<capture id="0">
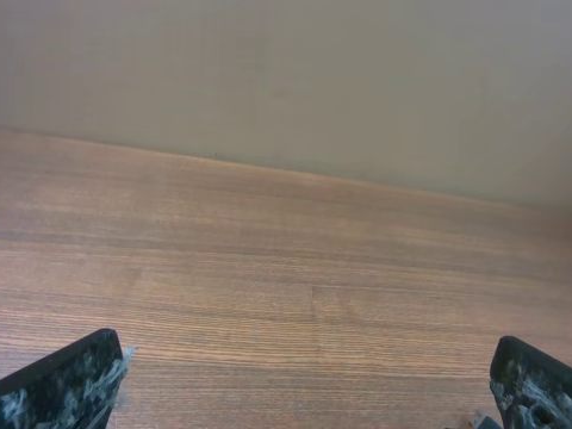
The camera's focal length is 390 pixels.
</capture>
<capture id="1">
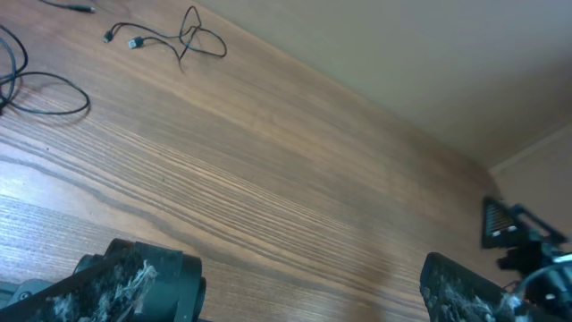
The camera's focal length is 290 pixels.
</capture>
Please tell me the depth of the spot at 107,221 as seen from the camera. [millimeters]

354

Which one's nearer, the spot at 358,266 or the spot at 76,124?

spot at 76,124

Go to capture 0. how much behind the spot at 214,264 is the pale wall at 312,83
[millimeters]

175

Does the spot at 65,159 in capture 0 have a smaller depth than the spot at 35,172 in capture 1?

Nope

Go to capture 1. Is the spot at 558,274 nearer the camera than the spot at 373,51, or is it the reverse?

spot at 558,274

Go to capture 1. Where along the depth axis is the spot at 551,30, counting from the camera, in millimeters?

747

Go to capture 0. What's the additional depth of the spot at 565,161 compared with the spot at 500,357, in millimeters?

554

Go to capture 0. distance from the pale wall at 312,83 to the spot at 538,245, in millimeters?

415

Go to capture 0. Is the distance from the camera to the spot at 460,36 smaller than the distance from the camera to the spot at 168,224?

Nope

